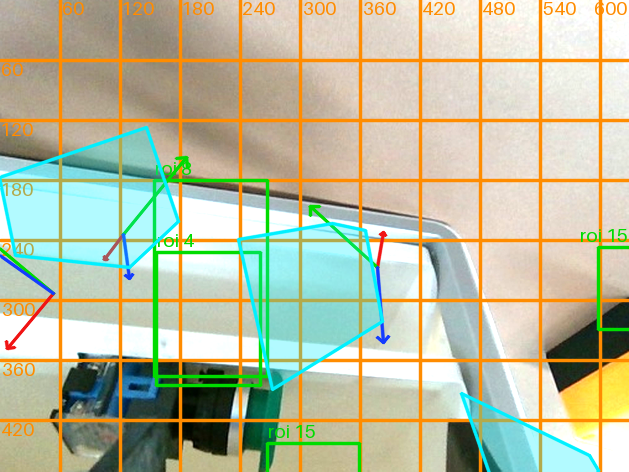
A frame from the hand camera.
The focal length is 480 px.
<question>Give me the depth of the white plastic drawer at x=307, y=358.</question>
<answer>18.4 centimetres</answer>
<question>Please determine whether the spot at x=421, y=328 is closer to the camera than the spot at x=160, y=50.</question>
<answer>No</answer>
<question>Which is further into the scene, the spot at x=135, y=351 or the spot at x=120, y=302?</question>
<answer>The spot at x=120, y=302</answer>
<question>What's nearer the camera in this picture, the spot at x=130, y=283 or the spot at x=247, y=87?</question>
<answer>The spot at x=247, y=87</answer>
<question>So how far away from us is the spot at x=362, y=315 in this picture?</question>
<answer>27.6 centimetres</answer>
